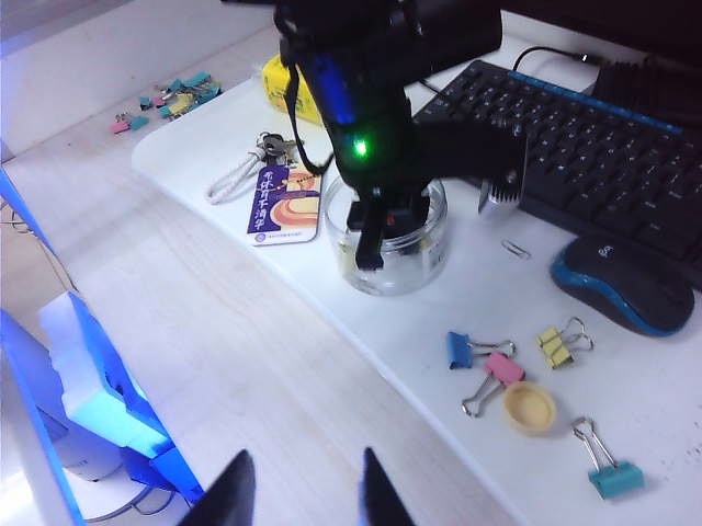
[request] lateral delta fingertips to the yellow clip at pixel (x=556, y=350)
A rough figure will do.
[reply] Measured left/right from the fingertips, the yellow clip at pixel (x=556, y=350) sits 14 centimeters right.
[request] Would lining up on the mouse mean heading right? (yes/no)
[reply] Yes
[request] Along the gripper's pointing direction, how far is the fingertip plane from the mouse? A rough figure will do.
[reply] The axial distance from the jaws to the mouse is 23 centimeters.
